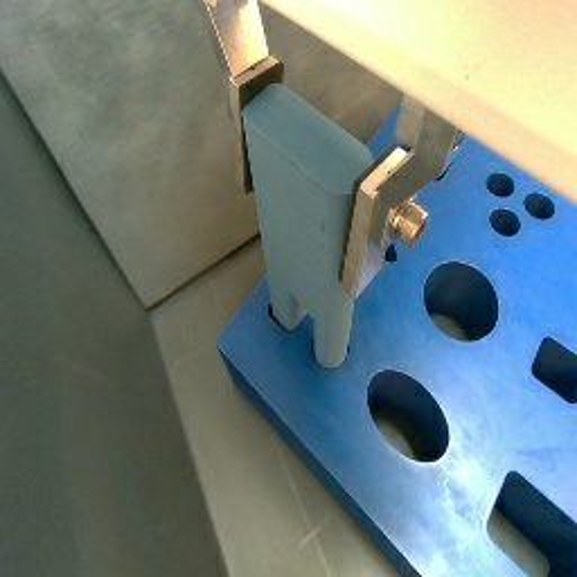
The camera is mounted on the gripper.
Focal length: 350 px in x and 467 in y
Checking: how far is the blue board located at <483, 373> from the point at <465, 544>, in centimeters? 6.9 cm
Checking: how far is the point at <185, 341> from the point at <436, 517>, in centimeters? 19.8 cm
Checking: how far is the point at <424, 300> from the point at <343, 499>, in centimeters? 11.2 cm
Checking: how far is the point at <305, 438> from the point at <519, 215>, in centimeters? 18.5 cm
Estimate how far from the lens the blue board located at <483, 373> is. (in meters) 0.196 m
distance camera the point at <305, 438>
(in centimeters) 19.7 cm
